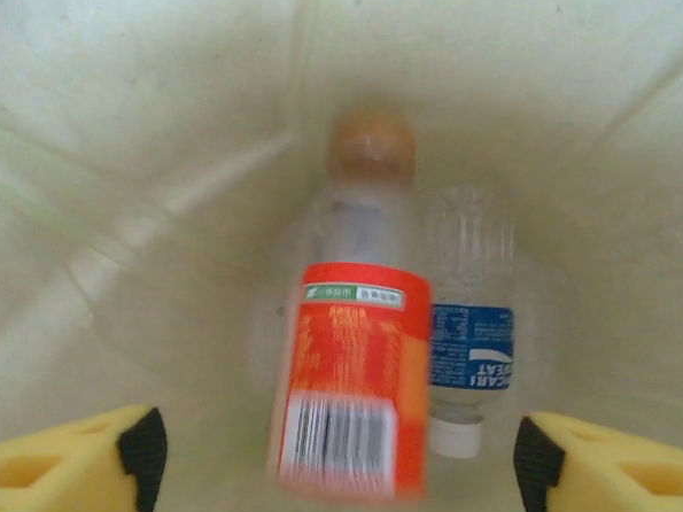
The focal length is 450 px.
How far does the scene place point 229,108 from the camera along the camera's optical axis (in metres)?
0.174

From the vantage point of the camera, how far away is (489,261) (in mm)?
283

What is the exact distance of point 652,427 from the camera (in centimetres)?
19.5

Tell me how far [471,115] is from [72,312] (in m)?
0.179

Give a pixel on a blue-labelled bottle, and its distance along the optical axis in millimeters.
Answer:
(471, 343), 246 millimeters

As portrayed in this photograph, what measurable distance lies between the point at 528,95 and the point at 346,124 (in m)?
0.082

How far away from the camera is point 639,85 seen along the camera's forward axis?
14.7 cm

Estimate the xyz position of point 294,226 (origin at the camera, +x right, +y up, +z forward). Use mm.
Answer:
(-33, 20, 318)

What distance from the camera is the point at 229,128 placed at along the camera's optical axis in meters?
0.184

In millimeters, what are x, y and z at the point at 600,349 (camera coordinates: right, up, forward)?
(141, -51, 244)

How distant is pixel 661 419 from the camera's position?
0.626 ft

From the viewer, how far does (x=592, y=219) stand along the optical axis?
224 mm

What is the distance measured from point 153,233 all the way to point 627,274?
0.219m

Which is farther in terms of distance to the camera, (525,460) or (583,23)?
(583,23)

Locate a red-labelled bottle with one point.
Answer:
(350, 378)

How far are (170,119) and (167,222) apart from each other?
0.048 m

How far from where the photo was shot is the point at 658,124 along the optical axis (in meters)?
0.155

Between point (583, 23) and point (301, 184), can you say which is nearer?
point (583, 23)

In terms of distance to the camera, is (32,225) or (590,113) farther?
(590,113)
